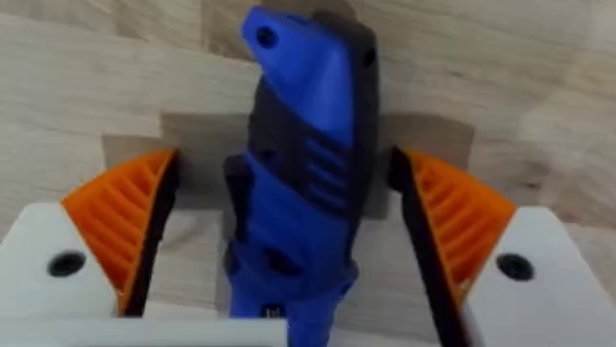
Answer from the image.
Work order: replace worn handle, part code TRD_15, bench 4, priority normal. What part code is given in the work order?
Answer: The part code is TRD_15.
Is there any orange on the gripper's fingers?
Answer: Yes, there is
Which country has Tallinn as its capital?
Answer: Tallinn is the capital of Estonia.
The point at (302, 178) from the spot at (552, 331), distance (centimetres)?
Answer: 9.5 cm
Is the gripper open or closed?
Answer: The gripper is open, with its fingers apart.
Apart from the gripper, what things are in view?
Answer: A blue and black tool-like object, a wooden surface
